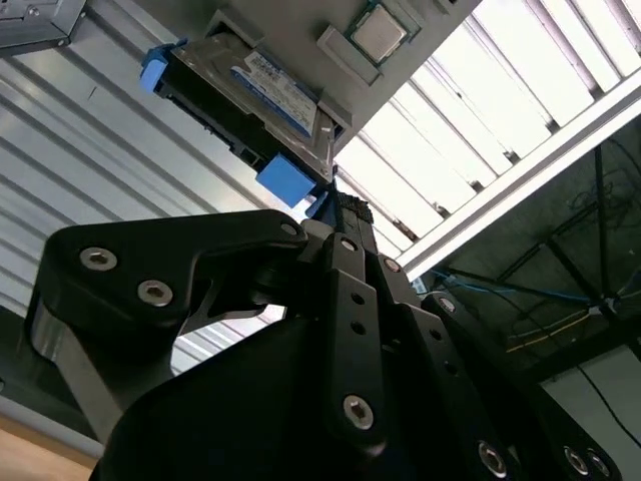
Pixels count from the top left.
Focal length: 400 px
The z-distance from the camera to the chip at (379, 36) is 30.0 centimeters.
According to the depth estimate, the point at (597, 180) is 118.8 centimeters from the camera.
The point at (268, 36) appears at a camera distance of 31.0 centimeters.
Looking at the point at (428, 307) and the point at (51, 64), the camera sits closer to the point at (428, 307).
